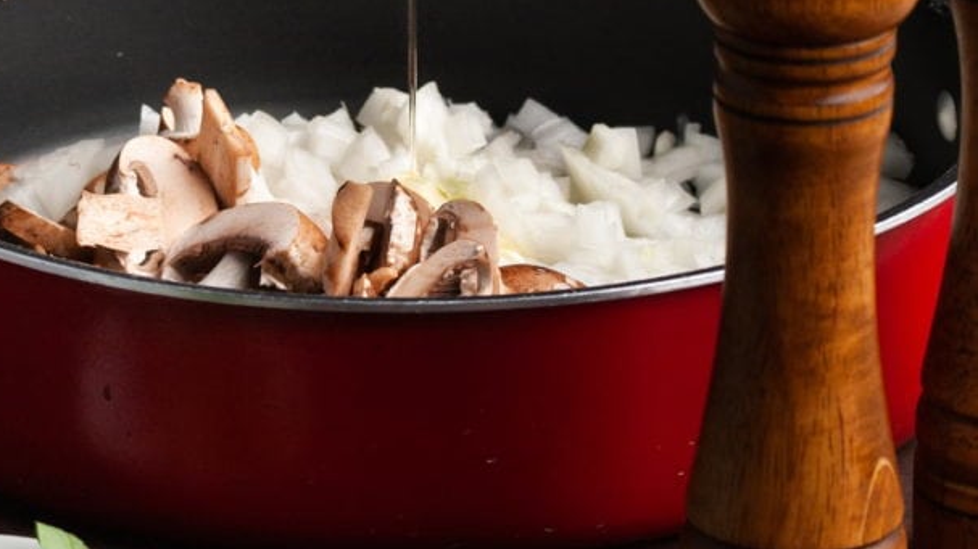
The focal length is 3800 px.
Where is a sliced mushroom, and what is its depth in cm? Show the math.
Position in the image: (256, 248)
Endpoints: (169, 248), (324, 248)
Apparent size = 324 - 169 = 155 px
Real size ~ 4.0 cm
Depth = focal length * real size / apparent size = 3800 * 4.0 / 155 = 98.1 cm
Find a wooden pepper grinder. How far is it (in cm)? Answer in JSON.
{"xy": [796, 313], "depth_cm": 86.6}
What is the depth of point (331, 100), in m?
1.230
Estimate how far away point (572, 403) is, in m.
0.930
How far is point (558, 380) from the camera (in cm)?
92.5
